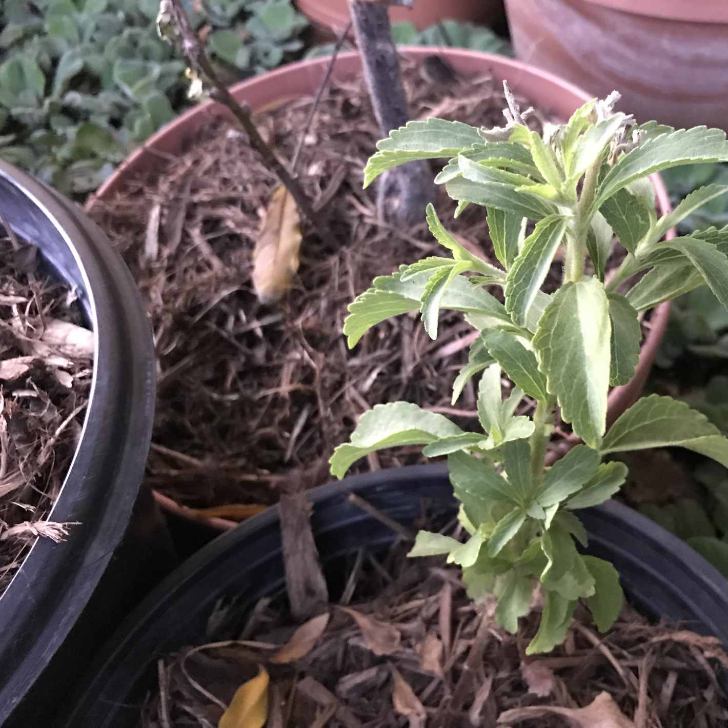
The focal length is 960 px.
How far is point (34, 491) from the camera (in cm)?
35.8
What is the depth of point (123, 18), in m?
0.662
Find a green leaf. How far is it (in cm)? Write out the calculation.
Position in the image: (577, 355)
Edge pixels: (571, 283), (585, 443)
Size in pixels = sqrt((585 - 571)**2 + (443 - 283)**2) = 161 px
Real size ~ 4.7 cm
Depth = focal length * real size / size in pixels = 960 * 4.7 / 161 = 28.0 cm
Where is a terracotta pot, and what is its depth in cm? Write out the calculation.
Position in the image: (347, 67)
Edge pixels: (191, 108), (671, 231)
Size in pixels = sqrt((671 - 191)**2 + (231 - 108)**2) = 496 px
Real size ~ 29.0 cm
Depth = focal length * real size / size in pixels = 960 * 29.0 / 496 = 56.1 cm
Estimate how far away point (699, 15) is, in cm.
51.5
